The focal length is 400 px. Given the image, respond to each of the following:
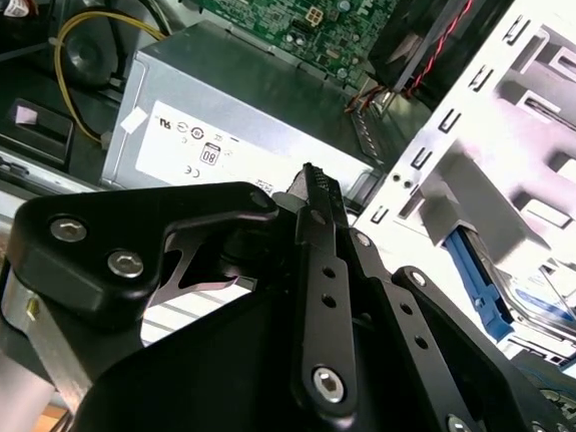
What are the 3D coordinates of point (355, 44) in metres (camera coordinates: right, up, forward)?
(0.053, 0.135, 0.311)

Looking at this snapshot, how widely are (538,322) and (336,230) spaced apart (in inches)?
9.57

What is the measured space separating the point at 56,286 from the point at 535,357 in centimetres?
206.3

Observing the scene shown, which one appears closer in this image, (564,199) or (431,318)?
(431,318)

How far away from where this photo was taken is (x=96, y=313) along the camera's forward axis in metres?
0.069

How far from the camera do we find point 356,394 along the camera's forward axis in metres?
0.063

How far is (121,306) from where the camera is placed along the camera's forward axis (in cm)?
7.0

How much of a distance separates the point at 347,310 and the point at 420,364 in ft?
0.056

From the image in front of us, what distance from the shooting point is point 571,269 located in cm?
44.2

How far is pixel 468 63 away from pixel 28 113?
0.726 feet

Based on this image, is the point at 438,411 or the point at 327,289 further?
the point at 327,289

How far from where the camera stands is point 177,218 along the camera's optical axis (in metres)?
0.093

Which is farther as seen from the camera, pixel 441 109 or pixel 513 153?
pixel 513 153

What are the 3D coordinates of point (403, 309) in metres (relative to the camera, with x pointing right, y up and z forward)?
(0.027, -0.022, 0.093)

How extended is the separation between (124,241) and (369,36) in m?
0.288

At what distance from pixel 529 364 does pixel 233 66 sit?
6.509 ft

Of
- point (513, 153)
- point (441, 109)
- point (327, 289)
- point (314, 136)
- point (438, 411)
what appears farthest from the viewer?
point (513, 153)

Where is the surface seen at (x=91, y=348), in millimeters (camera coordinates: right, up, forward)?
(-34, -23, 68)

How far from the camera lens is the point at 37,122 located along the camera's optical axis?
0.213 metres

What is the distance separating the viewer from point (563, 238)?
41.9 centimetres

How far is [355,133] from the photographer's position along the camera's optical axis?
0.251 m

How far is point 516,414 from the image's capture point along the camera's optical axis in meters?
0.076

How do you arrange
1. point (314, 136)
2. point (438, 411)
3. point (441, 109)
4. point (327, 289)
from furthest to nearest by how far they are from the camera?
1. point (314, 136)
2. point (441, 109)
3. point (327, 289)
4. point (438, 411)
